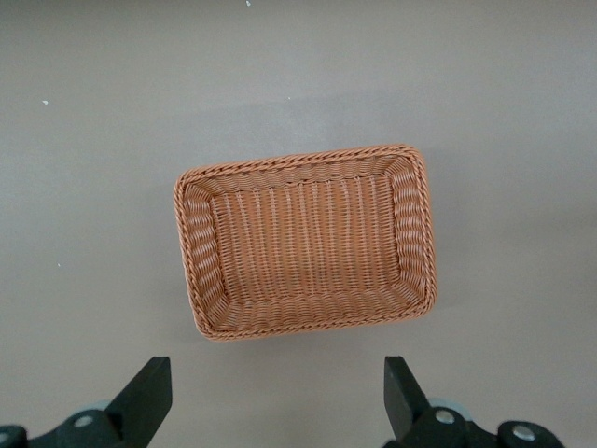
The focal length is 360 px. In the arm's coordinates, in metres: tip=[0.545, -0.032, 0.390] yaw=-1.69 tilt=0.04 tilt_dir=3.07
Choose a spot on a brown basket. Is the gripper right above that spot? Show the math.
Brown basket: at (303, 242)
Going straight down, the gripper lands at: (294, 236)
Error right in the image ~ 0.014 m
Error up in the image ~ -0.009 m
Image right, in the arm's axes = (cos(yaw), sin(yaw)) = (cos(-1.69), sin(-1.69)) = (-0.119, -0.993)
Image up, in the arm's axes = (-sin(yaw), cos(yaw)) = (0.993, -0.119)
Move = error right * image right + error up * image up = 0.014 * (-0.119, -0.993) + (-0.009) * (0.993, -0.119) = (-0.011, -0.013) m
Target = tip + move = (0.545, -0.032) + (-0.011, -0.013) = (0.534, -0.045) m
Length of the move = sqrt((-0.011)**2 + (-0.013)**2) = 0.017 m
Lined up (within 0.02 m)? 0.017 < 0.02, so yes
